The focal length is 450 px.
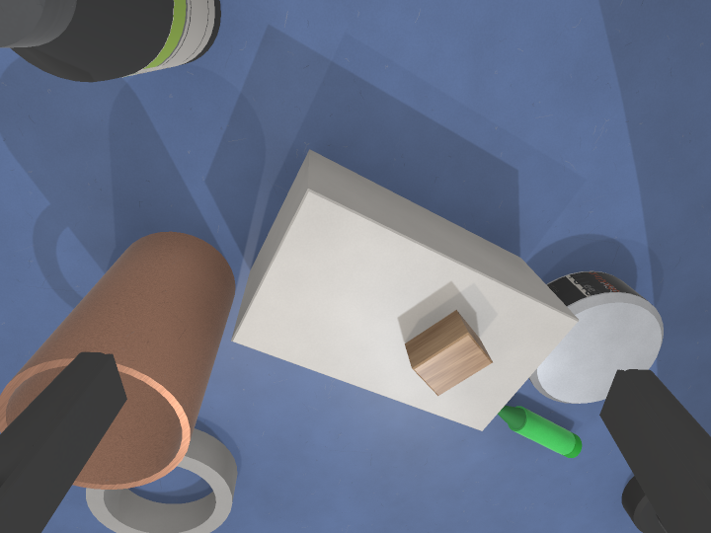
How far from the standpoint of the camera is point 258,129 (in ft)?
0.751

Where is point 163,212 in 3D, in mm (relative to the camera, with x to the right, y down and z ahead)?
(-105, -30, 245)

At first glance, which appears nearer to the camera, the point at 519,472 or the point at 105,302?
the point at 105,302

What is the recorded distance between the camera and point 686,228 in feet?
0.908

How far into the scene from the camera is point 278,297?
0.638ft

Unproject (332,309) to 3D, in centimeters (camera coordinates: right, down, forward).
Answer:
(-1.0, 1.9, 20.0)

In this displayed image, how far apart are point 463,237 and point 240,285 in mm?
134

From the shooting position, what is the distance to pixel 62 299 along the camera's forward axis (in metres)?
0.264

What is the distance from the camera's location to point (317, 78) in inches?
8.66

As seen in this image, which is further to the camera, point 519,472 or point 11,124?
point 519,472

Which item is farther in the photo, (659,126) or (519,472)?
(519,472)

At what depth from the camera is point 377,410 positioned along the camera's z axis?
325 mm

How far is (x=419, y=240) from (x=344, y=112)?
3.31 inches

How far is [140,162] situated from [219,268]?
68 millimetres

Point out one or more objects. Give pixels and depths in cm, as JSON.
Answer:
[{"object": "block", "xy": [447, 353], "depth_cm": 19.2}, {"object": "marker", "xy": [541, 430], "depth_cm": 32.4}, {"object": "can", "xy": [598, 338], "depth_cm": 26.6}, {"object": "mug", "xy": [149, 342], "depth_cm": 17.0}, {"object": "box", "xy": [390, 290], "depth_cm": 19.8}]

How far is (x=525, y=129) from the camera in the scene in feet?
0.788

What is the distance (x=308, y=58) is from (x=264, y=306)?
0.121 m

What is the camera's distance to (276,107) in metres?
0.225
